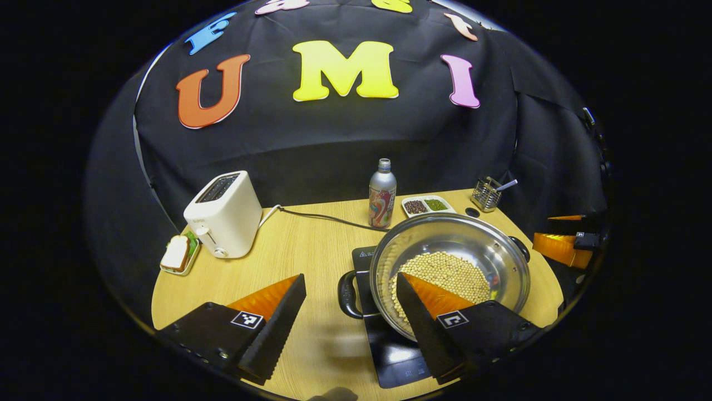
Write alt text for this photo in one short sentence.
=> A fisheye view of a gripper over a wooden table with kitchen items, with colourful letters on a black cloth behind.
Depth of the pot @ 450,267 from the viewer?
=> Around 0.263m.
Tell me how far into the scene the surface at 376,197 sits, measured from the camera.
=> The depth is 0.401m.
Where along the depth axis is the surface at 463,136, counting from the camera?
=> Approximately 0.584m.
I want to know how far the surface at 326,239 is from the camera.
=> 0.424m, roughly.
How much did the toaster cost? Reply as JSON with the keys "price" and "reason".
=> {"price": null, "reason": "The photo doesn't show what the toaster cost."}
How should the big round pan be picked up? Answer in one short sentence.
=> Hold it by its black side handles and keep it level so the contents don't spill.
